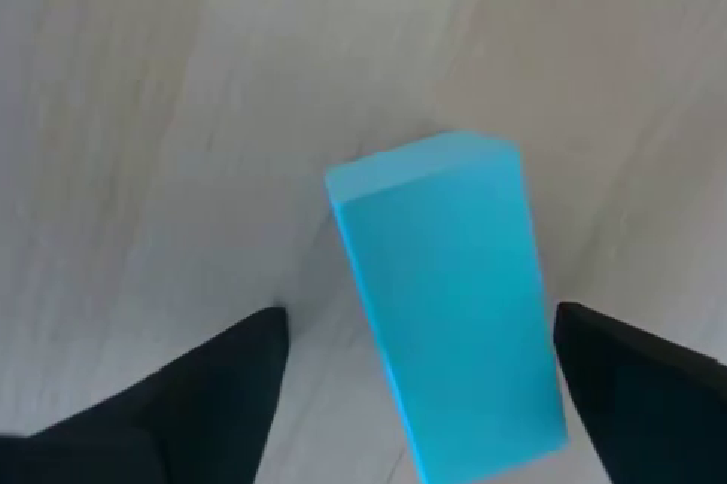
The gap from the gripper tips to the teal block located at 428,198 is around 1.8 in.
